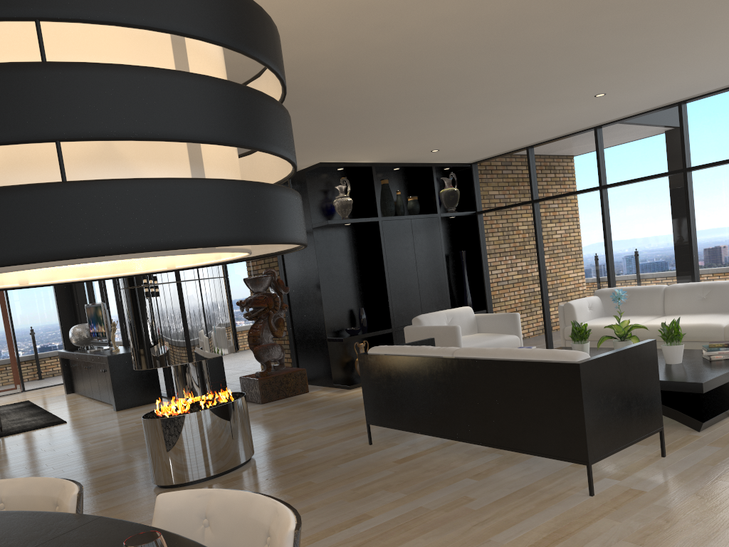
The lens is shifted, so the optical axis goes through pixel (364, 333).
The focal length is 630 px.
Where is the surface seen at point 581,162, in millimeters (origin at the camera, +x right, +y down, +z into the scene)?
(2632, -2084, 7630)

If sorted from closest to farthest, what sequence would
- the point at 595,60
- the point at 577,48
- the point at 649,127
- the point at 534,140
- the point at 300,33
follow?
the point at 300,33
the point at 577,48
the point at 595,60
the point at 649,127
the point at 534,140

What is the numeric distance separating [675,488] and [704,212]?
4.23 m

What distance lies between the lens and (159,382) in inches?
338

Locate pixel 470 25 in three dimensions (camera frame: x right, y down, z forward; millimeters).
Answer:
(621, -1810, 3689)

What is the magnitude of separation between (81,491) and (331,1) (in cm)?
255

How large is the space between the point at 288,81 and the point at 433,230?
444cm

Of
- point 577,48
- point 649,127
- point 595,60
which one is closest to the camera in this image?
point 577,48

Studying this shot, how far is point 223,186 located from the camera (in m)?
0.61

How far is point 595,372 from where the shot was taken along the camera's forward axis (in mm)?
3488

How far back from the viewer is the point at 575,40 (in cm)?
421

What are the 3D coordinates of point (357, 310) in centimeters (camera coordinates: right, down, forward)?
(-10, -30, 815)

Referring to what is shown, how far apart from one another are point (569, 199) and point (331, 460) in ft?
16.1

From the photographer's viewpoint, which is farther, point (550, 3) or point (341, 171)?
point (341, 171)

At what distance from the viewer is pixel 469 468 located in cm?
421

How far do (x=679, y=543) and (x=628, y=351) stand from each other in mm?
1211

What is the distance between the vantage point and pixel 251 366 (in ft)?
26.9

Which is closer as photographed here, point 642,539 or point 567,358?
point 642,539

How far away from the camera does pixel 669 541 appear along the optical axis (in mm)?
2850

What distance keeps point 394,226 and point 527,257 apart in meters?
1.89

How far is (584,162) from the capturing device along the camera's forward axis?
7591 mm

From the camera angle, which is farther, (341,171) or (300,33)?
(341,171)

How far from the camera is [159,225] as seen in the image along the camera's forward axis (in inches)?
22.1
